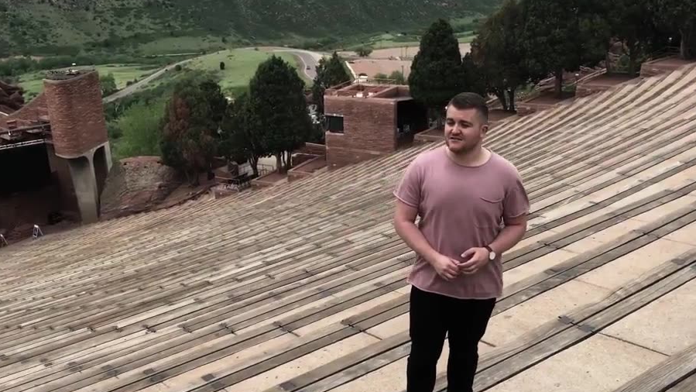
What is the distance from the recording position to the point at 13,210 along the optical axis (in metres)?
29.8

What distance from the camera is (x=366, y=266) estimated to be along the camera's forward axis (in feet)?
25.1

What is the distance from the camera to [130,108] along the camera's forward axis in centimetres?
5579

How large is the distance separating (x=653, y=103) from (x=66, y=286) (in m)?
12.1

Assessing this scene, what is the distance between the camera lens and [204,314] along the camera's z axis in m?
7.22

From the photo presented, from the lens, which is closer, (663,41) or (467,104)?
(467,104)

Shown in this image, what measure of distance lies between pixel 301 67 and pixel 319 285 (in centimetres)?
6519

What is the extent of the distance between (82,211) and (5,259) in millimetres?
9493

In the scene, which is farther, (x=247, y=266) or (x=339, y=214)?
(x=339, y=214)

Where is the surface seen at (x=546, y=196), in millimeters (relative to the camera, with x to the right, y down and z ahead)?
(2461, 6, 9019)

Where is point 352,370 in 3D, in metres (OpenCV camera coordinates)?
(0.03, 1.12, 4.57)

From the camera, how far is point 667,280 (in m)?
5.45

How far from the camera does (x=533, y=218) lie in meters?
7.88

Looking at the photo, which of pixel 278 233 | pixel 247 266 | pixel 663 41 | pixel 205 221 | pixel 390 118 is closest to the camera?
pixel 247 266

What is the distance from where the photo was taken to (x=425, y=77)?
82.4ft

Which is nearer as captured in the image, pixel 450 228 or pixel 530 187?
pixel 450 228

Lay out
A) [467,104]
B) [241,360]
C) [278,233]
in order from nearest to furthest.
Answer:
[467,104] < [241,360] < [278,233]

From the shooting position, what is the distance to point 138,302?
8.77 meters

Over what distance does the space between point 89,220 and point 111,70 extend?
5236cm

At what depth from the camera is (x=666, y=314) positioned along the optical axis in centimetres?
491

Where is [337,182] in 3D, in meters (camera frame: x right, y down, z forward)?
(-0.30, -0.37, 19.53)

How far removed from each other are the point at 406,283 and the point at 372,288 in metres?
0.32

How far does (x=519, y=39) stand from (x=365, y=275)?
20.7 m
